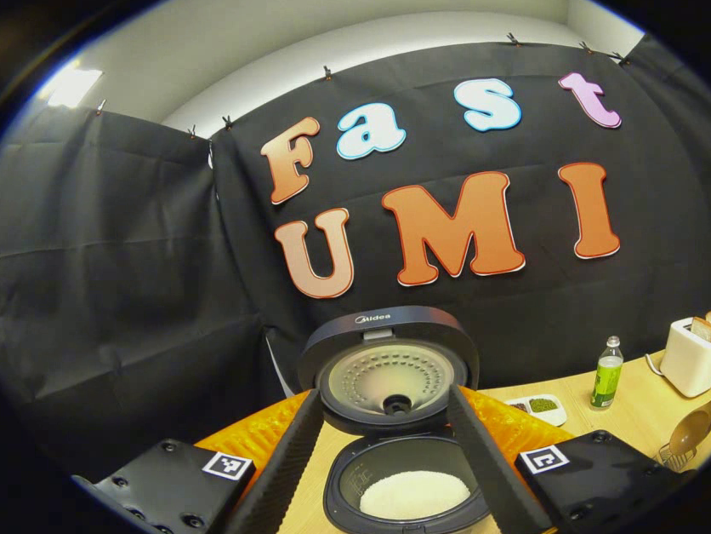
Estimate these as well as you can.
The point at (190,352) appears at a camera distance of 72.0 cm.
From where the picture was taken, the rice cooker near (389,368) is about 31.1 cm away.
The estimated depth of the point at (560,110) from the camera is 49.8 cm.
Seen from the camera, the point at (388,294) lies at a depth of 79.0 cm.
